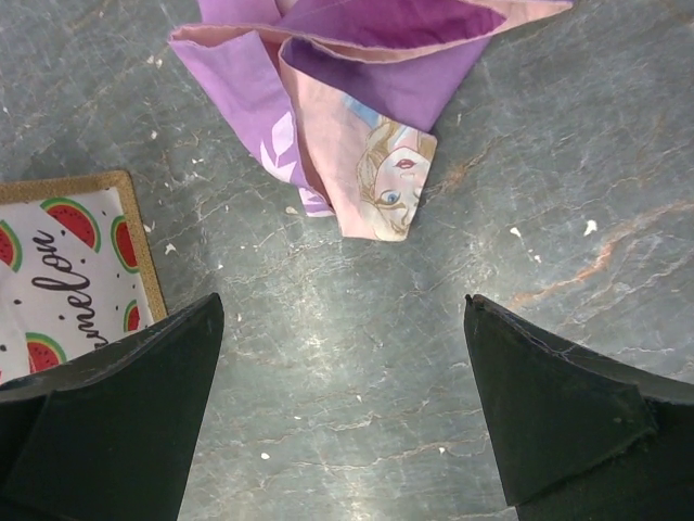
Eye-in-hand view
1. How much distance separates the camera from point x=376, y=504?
~37.2 centimeters
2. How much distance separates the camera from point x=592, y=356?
~9.2 centimeters
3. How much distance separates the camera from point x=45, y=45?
~32.6 centimeters
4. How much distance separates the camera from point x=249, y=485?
~39.6 centimeters
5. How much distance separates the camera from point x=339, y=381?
~34.9 centimeters
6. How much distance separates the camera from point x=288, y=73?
~23.5 centimeters
